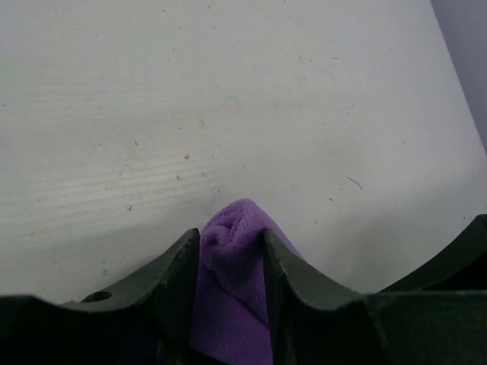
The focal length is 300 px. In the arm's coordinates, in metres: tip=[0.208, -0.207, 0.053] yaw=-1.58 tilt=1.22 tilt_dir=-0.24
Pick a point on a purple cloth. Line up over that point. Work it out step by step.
Purple cloth: at (229, 327)
Going straight down, the gripper lands at: (226, 235)
Offset right in the picture ~ 0.015 m
Offset up in the picture ~ -0.048 m
Picture right, in the arm's axes = (cos(yaw), sin(yaw)) = (cos(-1.58), sin(-1.58)) = (-0.009, -1.000)
Picture up, in the arm's axes = (-sin(yaw), cos(yaw)) = (1.000, -0.009)
Move = offset right * picture right + offset up * picture up = 0.015 * (-0.009, -1.000) + (-0.048) * (1.000, -0.009) = (-0.048, -0.015) m
New position = tip + move = (0.208, -0.207) + (-0.048, -0.015) = (0.160, -0.222) m
Length of the move = sqrt((-0.048)**2 + (-0.015)**2) = 0.050 m
Lined up before the move (within 0.02 m)? 0.050 >= 0.02, so no
